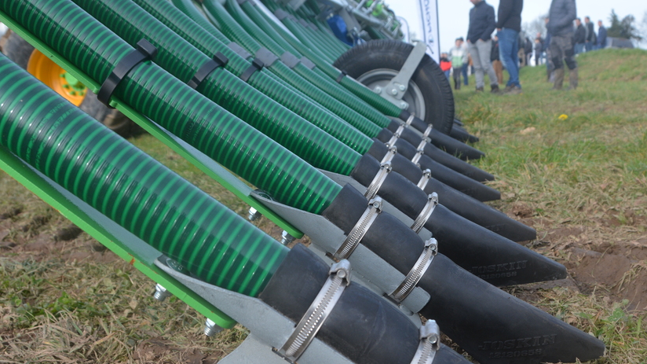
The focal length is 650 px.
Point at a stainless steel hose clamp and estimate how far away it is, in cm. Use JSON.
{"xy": [316, 313], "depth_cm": 33.8}
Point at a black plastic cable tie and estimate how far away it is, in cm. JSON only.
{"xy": [125, 69], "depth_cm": 49.2}
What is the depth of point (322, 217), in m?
0.47
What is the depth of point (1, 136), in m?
0.36
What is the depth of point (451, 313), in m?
0.46
